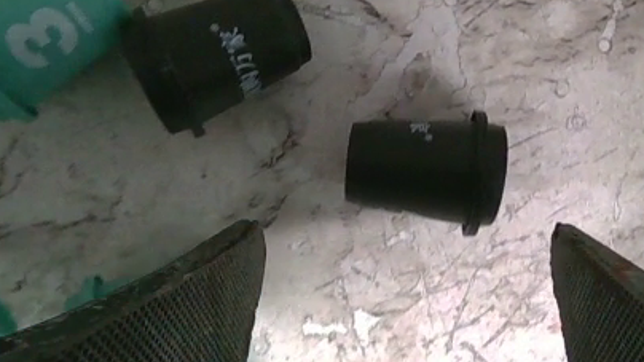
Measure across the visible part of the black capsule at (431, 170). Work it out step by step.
Real size ~ 4.4 cm
Edges: (347, 165), (506, 175)
Size in the image = sqrt((506 - 347)**2 + (175 - 165)**2) = 159 px
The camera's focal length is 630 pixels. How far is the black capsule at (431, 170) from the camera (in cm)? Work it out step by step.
Distance = focal length * real size / size in the image = 630 * 4.4 / 159 = 17.4 cm
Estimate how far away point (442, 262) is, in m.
0.204
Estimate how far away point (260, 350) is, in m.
0.197
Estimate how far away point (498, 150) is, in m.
0.171
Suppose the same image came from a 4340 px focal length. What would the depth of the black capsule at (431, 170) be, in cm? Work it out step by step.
Distance = focal length * real size / size in the image = 4340 * 4.4 / 159 = 120.1 cm
